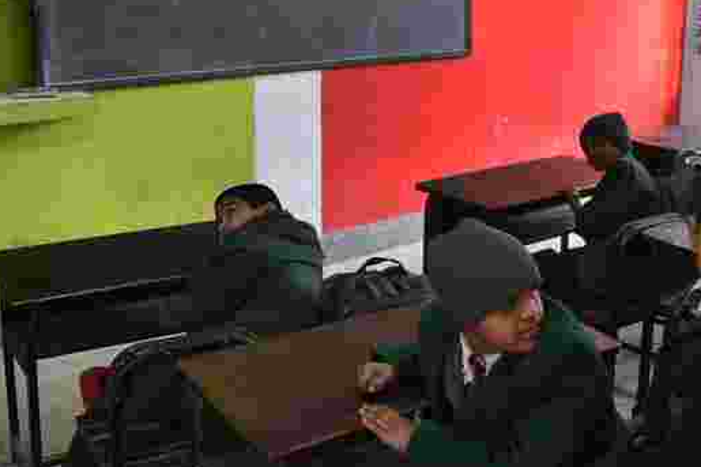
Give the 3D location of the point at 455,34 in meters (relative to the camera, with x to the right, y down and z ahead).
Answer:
(0.58, -1.11, 5.09)

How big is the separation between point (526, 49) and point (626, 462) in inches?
174

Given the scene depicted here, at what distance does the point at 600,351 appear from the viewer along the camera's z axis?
1.63m

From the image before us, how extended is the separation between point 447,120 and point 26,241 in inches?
98.6

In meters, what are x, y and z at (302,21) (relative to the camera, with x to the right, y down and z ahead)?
(-0.23, -1.01, 4.33)

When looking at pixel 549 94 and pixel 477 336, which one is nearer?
pixel 477 336

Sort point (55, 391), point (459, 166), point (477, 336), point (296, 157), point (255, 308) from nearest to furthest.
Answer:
1. point (477, 336)
2. point (255, 308)
3. point (55, 391)
4. point (296, 157)
5. point (459, 166)

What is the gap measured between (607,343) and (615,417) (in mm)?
430

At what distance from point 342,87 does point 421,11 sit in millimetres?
664

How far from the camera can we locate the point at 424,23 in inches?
193

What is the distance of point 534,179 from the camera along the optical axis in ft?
11.9

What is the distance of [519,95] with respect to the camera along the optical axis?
5602 millimetres

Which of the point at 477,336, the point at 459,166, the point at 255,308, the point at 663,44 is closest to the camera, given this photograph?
the point at 477,336

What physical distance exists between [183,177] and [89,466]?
1.86 m

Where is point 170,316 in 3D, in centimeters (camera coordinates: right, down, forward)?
(-45, 20, 231)

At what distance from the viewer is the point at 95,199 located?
379 cm

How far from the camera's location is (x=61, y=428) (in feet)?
9.89

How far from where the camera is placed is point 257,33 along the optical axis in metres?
4.16

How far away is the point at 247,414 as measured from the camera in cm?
159

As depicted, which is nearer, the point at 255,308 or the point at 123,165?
the point at 255,308

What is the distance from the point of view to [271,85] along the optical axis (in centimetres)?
429

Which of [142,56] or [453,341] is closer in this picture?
[453,341]

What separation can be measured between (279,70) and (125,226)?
41.0 inches
